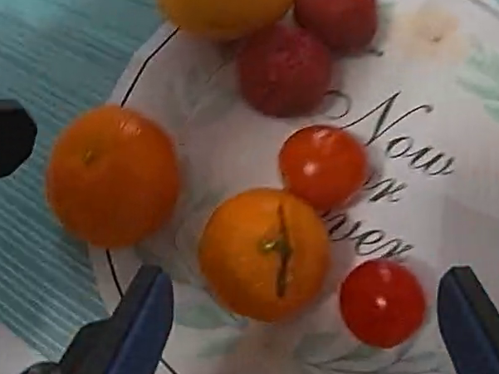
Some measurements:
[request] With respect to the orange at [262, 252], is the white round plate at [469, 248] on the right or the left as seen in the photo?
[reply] right
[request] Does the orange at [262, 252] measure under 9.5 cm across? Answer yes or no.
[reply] yes
